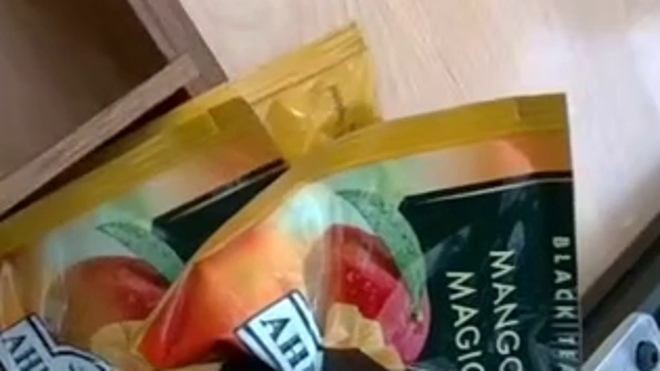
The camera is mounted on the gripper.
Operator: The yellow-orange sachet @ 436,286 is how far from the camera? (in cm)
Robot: 10.9 cm
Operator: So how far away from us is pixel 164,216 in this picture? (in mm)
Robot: 104 mm
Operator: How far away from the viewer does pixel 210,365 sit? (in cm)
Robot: 9.4 cm
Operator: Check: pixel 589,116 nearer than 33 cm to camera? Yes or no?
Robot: Yes
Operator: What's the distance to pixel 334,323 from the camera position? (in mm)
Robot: 102 mm
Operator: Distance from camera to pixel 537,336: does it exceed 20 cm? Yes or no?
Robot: No
